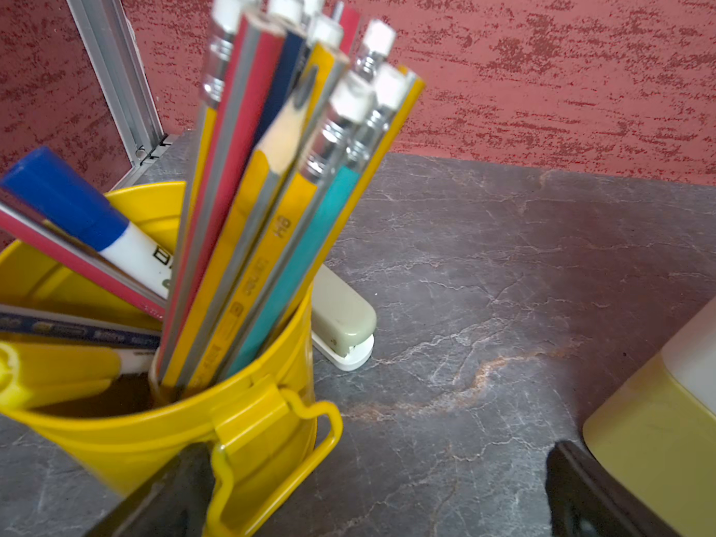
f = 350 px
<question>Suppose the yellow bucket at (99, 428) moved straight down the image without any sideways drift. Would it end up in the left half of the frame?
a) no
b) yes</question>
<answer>b</answer>
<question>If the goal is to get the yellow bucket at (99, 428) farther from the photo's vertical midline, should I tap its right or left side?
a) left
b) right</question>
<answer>b</answer>
